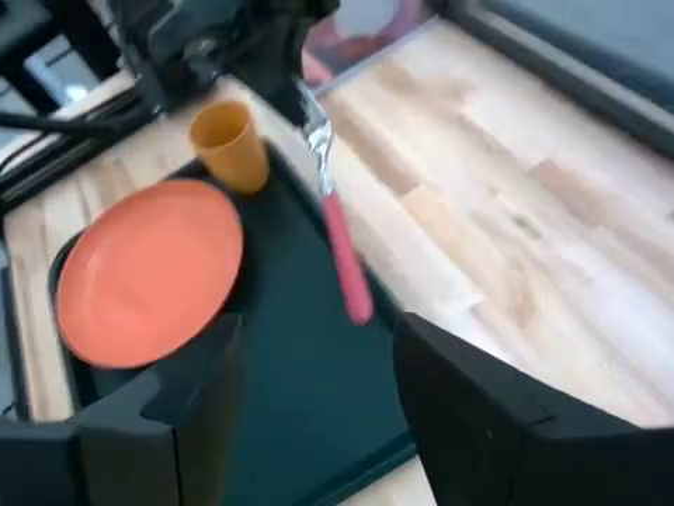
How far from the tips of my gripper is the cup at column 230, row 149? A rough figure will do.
Approx. 443 millimeters.
